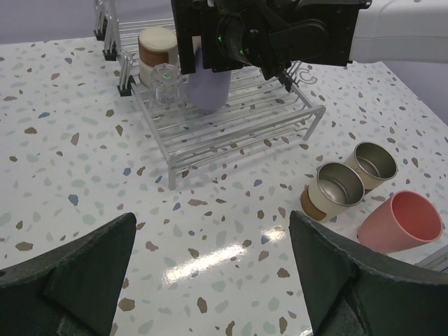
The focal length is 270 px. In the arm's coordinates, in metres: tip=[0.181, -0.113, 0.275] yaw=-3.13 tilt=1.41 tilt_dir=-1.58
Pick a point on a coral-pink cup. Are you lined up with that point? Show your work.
Coral-pink cup: pixel (407, 222)
Going straight down, the gripper lands at: (189, 293)
Gap right in the picture ~ 0.330 m
Gap up in the picture ~ 0.100 m
Picture right, in the arm's axes = (cos(yaw), sin(yaw)) = (cos(-3.13), sin(-3.13)) = (-1.000, -0.012)
Picture up, in the arm's axes = (-sin(yaw), cos(yaw)) = (0.012, -1.000)
Move = gap right * picture right + gap up * picture up = 0.330 * (-1.000, -0.012) + 0.100 * (0.012, -1.000) = (-0.329, -0.104) m
New position = tip + move = (0.181, -0.113) + (-0.329, -0.104) = (-0.148, -0.217) m
Distance to move = sqrt((-0.329)**2 + (-0.104)**2) = 0.345 m
Lined up (within 0.02 m)? 0.345 >= 0.02, so no
